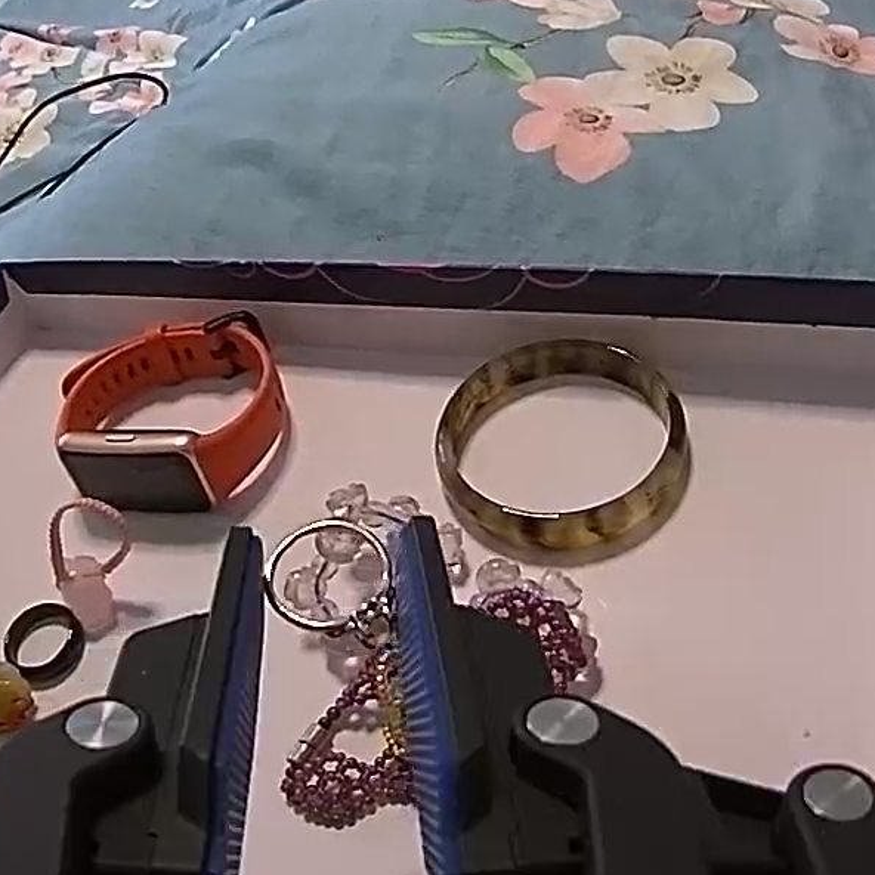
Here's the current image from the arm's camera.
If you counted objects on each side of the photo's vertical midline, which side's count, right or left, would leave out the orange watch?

right

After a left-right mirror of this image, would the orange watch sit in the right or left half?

right

